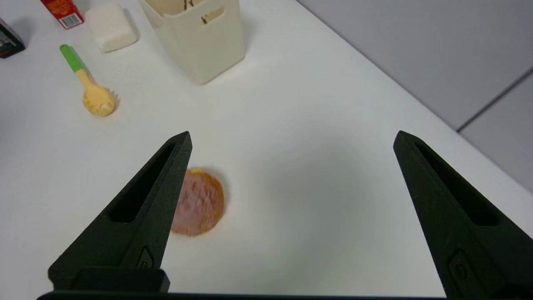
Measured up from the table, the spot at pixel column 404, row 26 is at 8.5 centimeters.
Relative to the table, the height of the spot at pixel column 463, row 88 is 6.5 centimeters.
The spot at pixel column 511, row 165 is 2.3 centimeters above the table.
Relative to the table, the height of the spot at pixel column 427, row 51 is 7.6 centimeters.
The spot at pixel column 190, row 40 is 8.3 centimeters above the table.
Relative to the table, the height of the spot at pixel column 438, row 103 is 2.2 centimeters.
